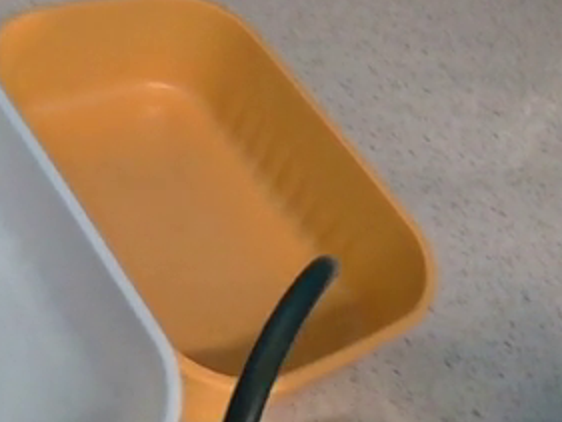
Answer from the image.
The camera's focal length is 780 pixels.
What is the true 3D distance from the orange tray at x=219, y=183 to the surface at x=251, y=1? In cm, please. 19.8
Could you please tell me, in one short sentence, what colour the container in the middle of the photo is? The container is orange.
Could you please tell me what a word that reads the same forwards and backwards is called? A palindrome
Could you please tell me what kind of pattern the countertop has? Small dark speckles
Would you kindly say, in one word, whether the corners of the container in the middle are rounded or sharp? Rounded
